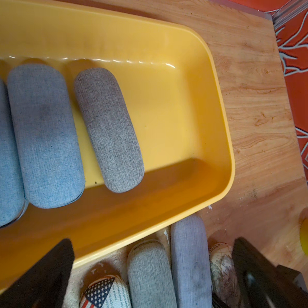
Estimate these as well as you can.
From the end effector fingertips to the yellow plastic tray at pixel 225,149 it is 224 millimetres.
